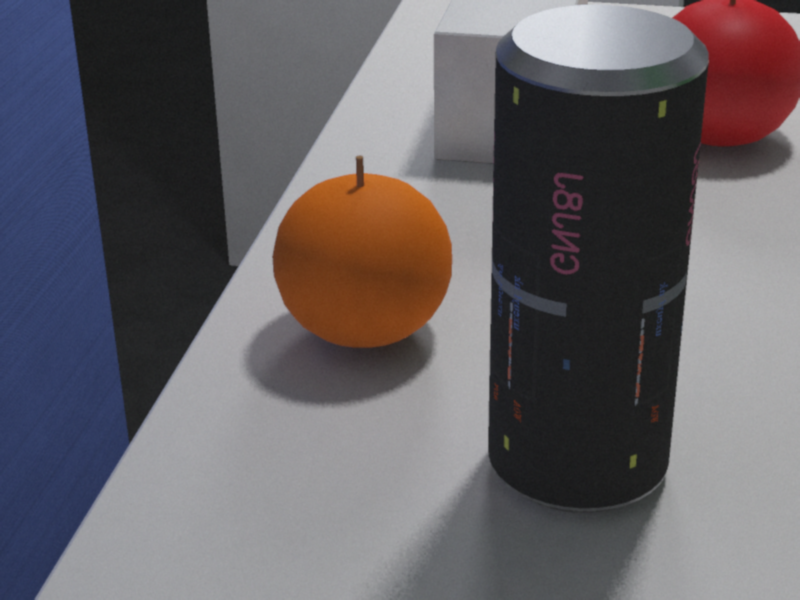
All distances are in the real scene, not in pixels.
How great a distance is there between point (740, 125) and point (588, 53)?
256 mm

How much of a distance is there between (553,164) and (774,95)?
0.261 meters

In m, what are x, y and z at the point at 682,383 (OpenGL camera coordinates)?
(0.091, -0.027, -0.473)

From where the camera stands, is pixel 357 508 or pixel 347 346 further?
pixel 347 346

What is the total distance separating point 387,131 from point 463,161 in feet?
0.148

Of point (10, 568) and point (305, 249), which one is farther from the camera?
point (10, 568)

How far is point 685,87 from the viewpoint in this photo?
0.355 meters

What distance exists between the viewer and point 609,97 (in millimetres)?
348

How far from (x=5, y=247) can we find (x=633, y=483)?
491 millimetres

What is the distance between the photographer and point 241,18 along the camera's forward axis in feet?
6.079

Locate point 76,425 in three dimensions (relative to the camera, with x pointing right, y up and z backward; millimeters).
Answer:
(-203, -79, -927)

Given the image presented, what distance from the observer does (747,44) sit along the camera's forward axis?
0.587 m

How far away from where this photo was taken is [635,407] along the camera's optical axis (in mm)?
397

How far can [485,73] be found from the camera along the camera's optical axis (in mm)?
593

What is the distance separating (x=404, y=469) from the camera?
0.437m

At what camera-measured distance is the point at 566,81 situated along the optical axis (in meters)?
0.350

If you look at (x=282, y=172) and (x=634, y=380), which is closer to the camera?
(x=634, y=380)
